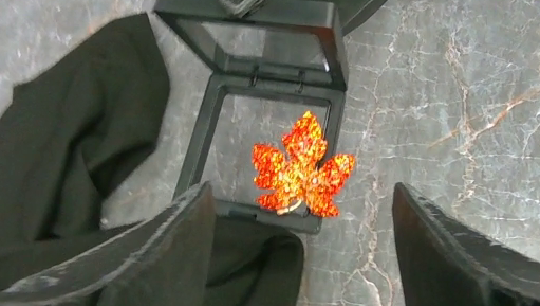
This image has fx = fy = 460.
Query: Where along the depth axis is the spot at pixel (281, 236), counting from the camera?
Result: Estimated at 25.0 cm.
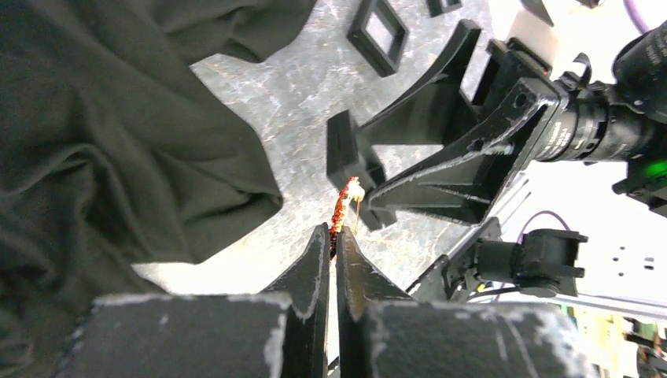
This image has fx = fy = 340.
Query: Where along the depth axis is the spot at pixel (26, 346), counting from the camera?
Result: Estimated at 16.0 cm.
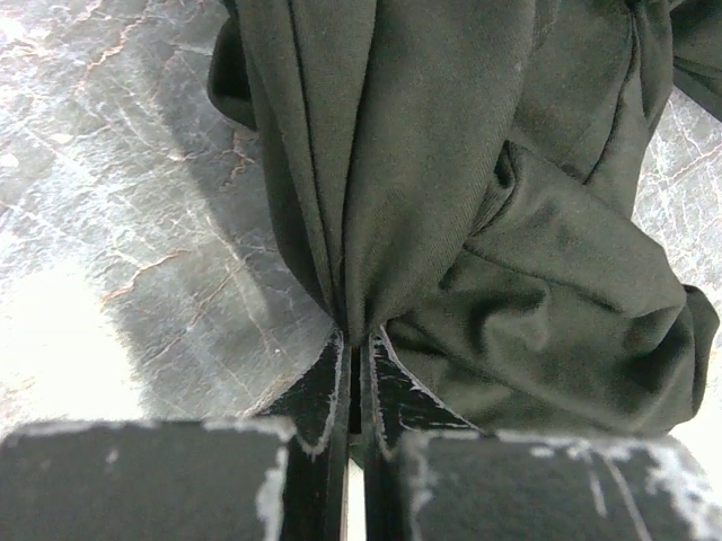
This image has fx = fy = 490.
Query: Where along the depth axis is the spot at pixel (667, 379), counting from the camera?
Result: Estimated at 16.0 cm.
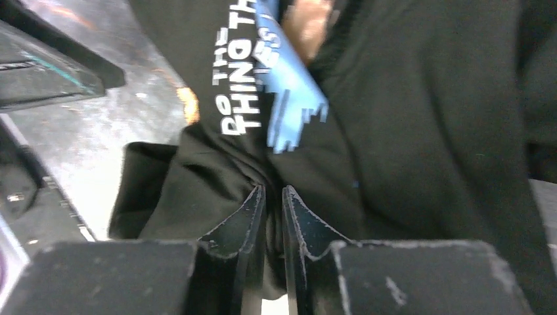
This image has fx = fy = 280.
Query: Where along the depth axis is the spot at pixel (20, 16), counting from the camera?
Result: Estimated at 19.1 cm.
